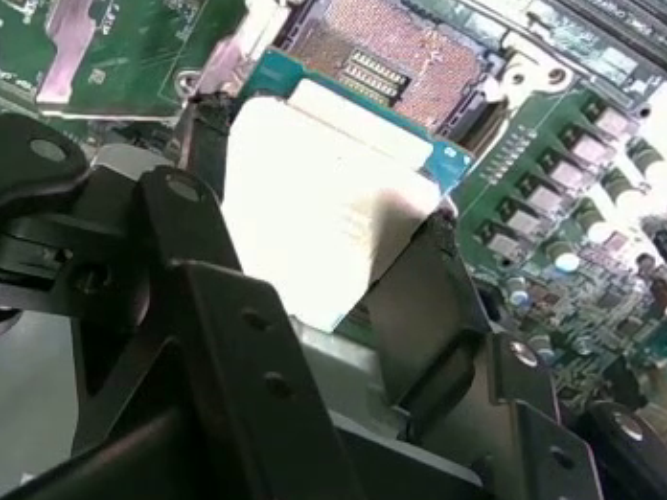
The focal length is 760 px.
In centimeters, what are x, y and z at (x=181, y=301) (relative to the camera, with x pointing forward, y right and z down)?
(8.8, -1.8, 0.6)

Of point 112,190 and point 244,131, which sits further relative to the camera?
point 244,131

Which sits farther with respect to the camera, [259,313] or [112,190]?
[112,190]

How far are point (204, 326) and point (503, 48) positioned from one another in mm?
169

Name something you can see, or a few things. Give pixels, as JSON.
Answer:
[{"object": "cover", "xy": [89, 2]}]

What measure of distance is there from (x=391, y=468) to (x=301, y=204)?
7.0 cm

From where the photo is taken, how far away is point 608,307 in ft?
0.939

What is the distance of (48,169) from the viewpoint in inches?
3.88

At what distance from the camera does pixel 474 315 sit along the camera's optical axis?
134mm

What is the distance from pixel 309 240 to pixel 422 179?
0.026 metres

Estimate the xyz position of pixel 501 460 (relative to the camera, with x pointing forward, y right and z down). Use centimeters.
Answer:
(9.7, 2.1, 2.6)

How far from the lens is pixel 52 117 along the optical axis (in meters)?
0.230

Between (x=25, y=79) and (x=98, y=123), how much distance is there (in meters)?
0.025

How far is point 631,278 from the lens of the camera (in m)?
0.280

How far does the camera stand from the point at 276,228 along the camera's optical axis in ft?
0.497

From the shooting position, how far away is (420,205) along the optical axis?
151 millimetres

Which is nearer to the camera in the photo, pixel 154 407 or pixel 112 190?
pixel 154 407

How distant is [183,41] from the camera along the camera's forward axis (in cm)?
21.8
